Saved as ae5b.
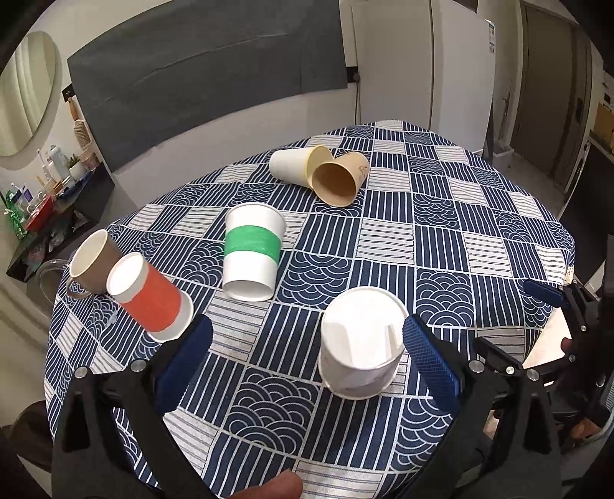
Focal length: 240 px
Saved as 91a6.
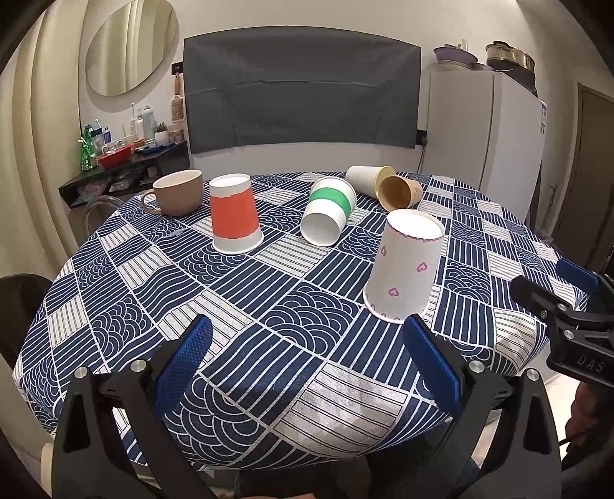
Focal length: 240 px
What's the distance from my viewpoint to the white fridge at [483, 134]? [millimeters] 677
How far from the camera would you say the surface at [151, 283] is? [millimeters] 244
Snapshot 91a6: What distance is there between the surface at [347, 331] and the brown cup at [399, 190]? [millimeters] 313
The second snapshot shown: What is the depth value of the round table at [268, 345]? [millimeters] 189
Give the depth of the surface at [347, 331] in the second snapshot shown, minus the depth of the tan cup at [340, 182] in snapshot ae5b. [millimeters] -143
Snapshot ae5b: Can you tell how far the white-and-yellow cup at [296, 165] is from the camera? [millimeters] 340
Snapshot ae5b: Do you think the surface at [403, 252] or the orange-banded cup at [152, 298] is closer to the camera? orange-banded cup at [152, 298]
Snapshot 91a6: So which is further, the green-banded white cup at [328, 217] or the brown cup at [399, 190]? brown cup
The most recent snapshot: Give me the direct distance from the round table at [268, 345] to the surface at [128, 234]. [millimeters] 349
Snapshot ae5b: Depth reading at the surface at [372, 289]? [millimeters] 142
